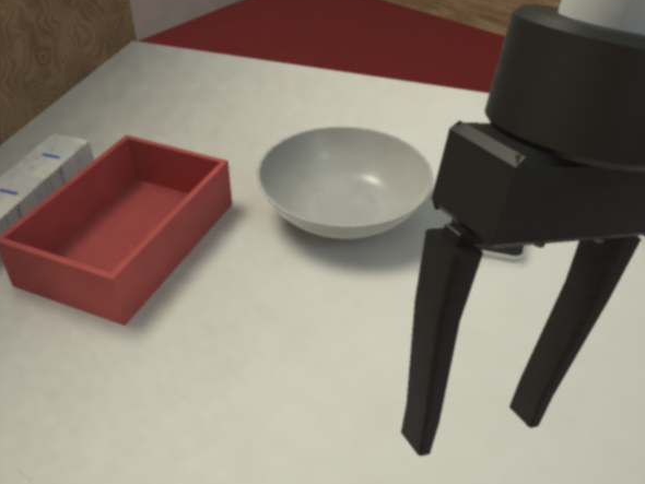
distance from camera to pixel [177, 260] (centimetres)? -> 61.5
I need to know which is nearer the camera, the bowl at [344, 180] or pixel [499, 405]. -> pixel [499, 405]
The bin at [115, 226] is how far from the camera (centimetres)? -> 65.7
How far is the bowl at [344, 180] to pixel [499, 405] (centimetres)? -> 30.7
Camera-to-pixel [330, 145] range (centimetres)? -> 72.2
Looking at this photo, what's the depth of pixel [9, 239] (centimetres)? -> 56.2
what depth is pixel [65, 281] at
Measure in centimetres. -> 55.6
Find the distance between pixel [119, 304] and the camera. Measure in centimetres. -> 54.5
